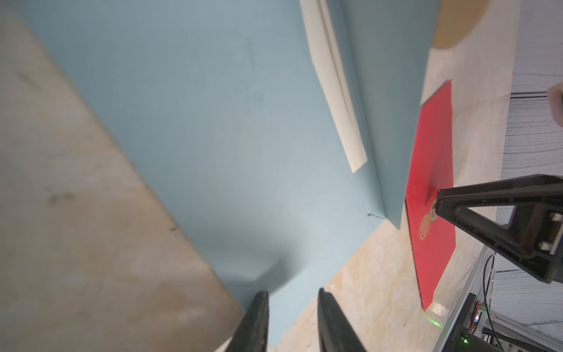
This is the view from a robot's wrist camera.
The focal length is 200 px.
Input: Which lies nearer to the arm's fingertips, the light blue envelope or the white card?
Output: the light blue envelope
